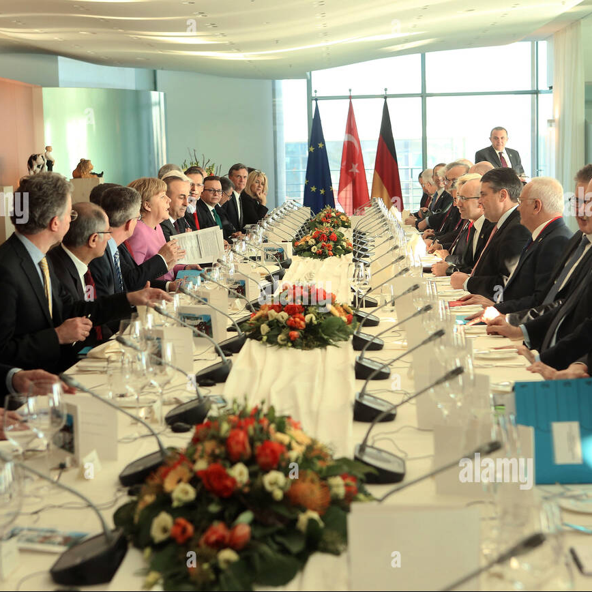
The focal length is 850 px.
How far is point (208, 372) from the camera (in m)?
2.99
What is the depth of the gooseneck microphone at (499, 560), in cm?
128.5
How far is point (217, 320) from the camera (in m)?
3.48
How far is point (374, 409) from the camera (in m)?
2.43
